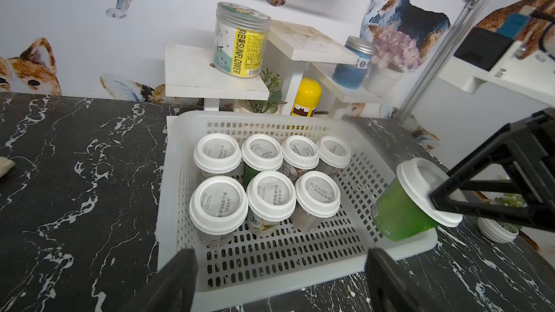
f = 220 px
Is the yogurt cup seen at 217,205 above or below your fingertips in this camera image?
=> above
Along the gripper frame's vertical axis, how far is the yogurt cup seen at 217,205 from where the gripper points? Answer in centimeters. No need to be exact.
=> down 10cm
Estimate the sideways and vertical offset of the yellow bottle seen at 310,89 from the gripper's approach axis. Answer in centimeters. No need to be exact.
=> right 6cm / down 4cm
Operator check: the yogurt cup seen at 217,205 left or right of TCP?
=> left
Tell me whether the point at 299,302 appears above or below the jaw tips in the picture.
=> below
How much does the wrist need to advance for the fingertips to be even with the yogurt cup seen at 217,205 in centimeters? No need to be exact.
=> 14cm
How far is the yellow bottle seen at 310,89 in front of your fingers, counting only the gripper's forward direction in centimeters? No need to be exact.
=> 41cm
